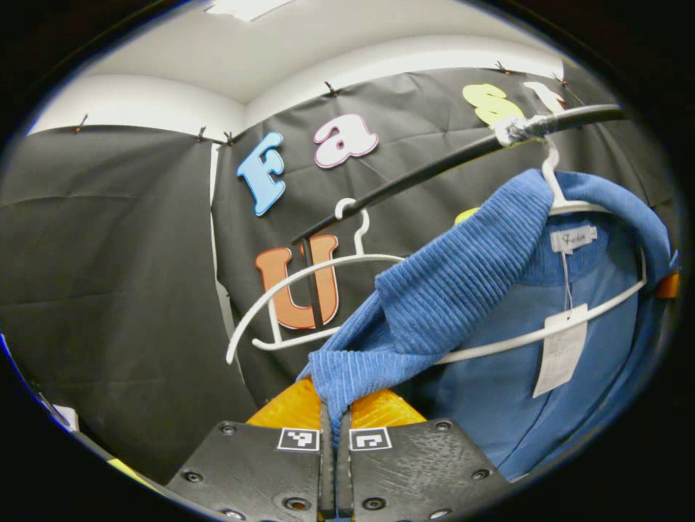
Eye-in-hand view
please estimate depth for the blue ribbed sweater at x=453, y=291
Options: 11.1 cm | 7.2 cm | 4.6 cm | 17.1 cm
11.1 cm
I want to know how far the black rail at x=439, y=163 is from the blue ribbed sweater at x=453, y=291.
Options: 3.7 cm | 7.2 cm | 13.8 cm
13.8 cm
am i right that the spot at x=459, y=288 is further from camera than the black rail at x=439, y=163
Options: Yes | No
No
